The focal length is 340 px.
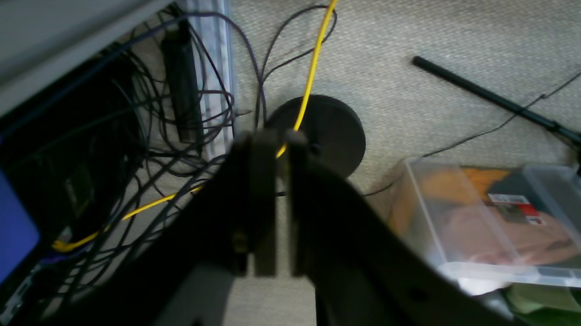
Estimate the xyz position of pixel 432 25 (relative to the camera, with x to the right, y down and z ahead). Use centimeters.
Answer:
(23.8, -23.2, 59.4)

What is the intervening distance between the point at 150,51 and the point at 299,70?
0.903ft

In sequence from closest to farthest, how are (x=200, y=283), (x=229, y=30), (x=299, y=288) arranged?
(x=200, y=283) → (x=229, y=30) → (x=299, y=288)

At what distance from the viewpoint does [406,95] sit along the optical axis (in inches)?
26.29

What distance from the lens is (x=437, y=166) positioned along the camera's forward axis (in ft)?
2.429

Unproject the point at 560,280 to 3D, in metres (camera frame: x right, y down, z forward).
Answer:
(0.405, 0.178, 0.522)

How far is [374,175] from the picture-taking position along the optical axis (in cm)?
78.0

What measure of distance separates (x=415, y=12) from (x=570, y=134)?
40.6 cm

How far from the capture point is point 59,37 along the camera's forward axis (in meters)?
0.189

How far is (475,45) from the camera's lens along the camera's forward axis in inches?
24.03

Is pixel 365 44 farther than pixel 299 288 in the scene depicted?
No

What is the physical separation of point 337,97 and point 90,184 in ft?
1.551

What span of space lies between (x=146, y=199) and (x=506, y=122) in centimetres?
76.2

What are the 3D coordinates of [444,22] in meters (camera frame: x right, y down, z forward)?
(0.257, -0.235, 0.591)

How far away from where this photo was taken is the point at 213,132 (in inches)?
25.72

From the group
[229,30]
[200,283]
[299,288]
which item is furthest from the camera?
[299,288]

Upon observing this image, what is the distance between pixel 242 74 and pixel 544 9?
51.5 cm

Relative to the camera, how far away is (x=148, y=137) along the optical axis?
2.237 feet

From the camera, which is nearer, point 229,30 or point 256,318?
point 229,30

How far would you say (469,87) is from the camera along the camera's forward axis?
0.641m

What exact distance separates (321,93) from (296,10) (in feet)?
0.518

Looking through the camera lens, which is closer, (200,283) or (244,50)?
(200,283)

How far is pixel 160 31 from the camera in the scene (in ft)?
1.891
